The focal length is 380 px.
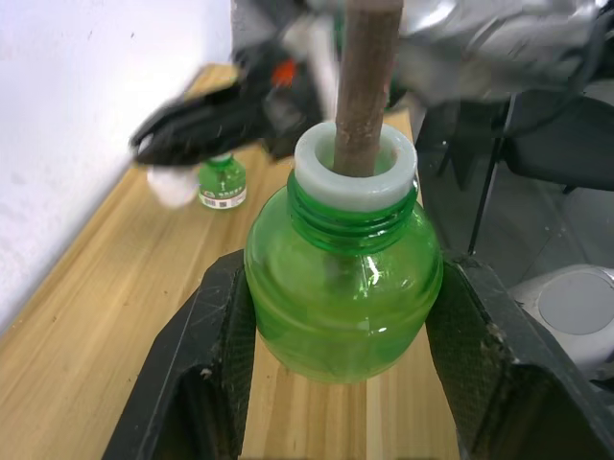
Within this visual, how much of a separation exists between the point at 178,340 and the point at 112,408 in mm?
195

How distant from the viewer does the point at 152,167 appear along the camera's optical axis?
0.205 metres

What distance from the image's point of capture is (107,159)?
1.128 ft

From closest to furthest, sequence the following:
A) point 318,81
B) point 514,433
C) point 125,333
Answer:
point 514,433, point 318,81, point 125,333

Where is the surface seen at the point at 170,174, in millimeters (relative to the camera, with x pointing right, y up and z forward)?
(-74, 31, 209)

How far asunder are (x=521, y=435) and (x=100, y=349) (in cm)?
24.8

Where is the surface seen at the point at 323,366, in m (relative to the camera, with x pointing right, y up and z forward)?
(0.004, -0.029, 0.079)

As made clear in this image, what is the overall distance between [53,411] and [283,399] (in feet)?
0.427

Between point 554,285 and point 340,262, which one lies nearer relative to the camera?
point 340,262

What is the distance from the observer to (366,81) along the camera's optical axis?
2.15 inches

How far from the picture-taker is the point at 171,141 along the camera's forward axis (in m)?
0.193

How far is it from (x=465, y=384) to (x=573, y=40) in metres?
0.221

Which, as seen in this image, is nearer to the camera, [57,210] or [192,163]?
[192,163]

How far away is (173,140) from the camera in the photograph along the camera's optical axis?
193mm

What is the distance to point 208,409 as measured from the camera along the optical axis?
2.38 inches

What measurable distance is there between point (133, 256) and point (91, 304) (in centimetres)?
4.8

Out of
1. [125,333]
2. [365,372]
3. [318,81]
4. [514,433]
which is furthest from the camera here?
[125,333]

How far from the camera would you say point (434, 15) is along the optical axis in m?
0.196

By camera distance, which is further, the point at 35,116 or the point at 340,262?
the point at 35,116

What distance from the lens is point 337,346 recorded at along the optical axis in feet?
0.240

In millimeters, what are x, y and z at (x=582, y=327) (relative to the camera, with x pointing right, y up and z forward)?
(218, -76, 291)

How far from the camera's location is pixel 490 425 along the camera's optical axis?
6.3 centimetres
